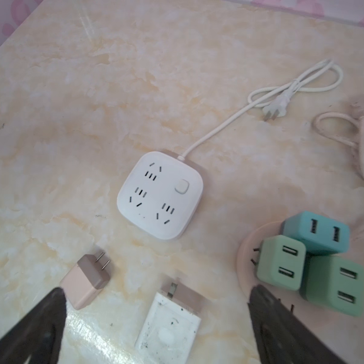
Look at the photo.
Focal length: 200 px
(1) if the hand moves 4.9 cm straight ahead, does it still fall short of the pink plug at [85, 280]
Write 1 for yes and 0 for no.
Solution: 1
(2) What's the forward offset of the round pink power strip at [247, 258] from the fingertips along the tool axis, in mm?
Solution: The axial distance from the jaws to the round pink power strip at [247, 258] is 103 mm.
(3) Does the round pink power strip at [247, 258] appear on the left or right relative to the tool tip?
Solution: To grasp the round pink power strip at [247, 258], the jaws have to slide right.
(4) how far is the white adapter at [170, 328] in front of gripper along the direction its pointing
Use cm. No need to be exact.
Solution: In the gripper's forward direction, the gap from the tips to the white adapter at [170, 328] measures 6 cm.
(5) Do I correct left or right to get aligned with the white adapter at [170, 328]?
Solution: Relative to my fingers, the white adapter at [170, 328] is on my right.
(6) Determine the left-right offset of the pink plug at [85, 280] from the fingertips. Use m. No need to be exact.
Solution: Centering the tool tip on the pink plug at [85, 280] calls for a sideways translation of 0.08 m to the left.
